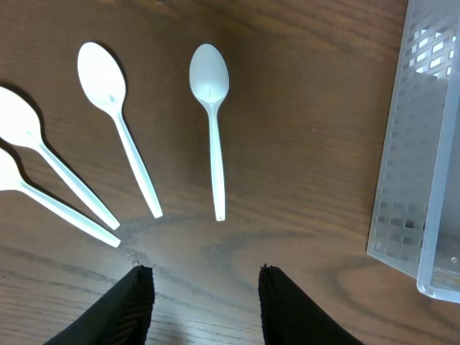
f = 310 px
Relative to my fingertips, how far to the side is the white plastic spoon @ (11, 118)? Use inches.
Left: 7 inches

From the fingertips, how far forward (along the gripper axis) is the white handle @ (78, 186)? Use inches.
7 inches

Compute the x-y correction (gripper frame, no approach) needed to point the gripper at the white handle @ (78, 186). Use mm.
Left: 114 millimeters / down: 64 millimeters

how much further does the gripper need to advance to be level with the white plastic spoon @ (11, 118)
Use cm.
20 centimeters

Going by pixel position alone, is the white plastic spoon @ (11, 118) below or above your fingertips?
Above

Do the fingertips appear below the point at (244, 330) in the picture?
No

